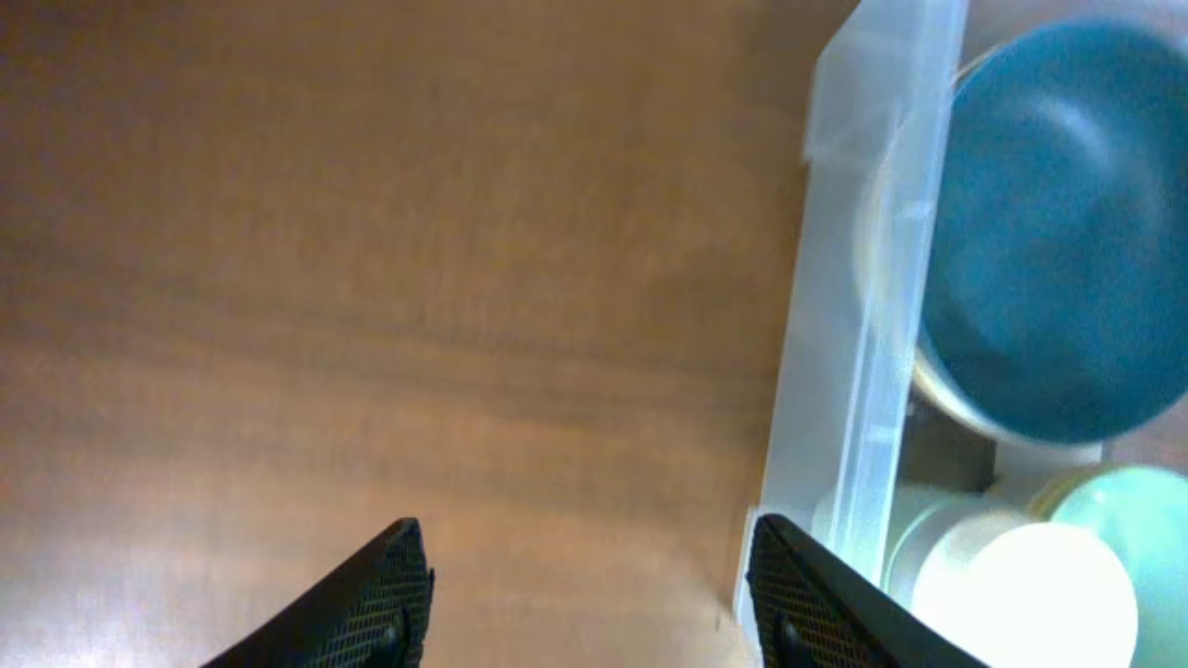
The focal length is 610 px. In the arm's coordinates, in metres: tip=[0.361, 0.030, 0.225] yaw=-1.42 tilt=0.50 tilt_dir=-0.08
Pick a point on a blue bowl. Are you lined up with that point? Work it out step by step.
Blue bowl: at (1053, 327)
Where the gripper would land: (540, 411)
Error right in the image ≈ 0.292 m
Error up in the image ≈ 0.049 m
Image right, in the arm's axes = (cos(yaw), sin(yaw)) = (cos(-1.42), sin(-1.42)) = (0.150, -0.989)
Image up, in the arm's axes = (-sin(yaw), cos(yaw)) = (0.989, 0.150)
Move = error right × image right + error up × image up = 0.292 × (0.150, -0.989) + 0.049 × (0.989, 0.150) = (0.092, -0.281) m
New position = tip + move = (0.361, 0.030) + (0.092, -0.281) = (0.453, -0.251) m
Length of the move = √(0.092² + (-0.281)²) = 0.296 m
Lined up (within 0.02 m)? 0.296 ≥ 0.02, so no
